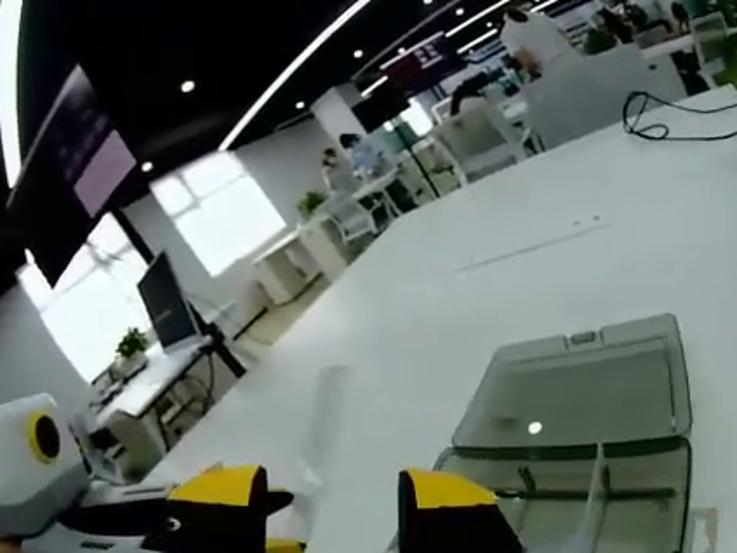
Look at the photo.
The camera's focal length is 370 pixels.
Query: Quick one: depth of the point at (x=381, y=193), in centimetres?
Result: 377.9 centimetres.
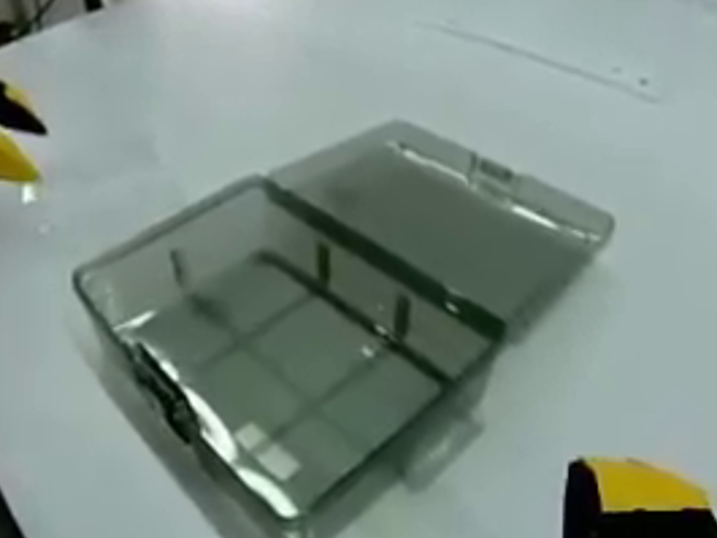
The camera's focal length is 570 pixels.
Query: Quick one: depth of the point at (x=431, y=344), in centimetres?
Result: 25.7 centimetres.
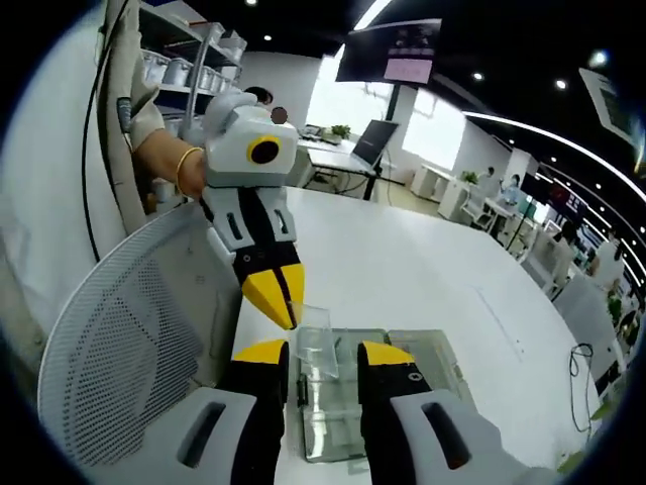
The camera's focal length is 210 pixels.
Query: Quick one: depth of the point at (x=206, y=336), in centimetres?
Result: 23.2 centimetres.
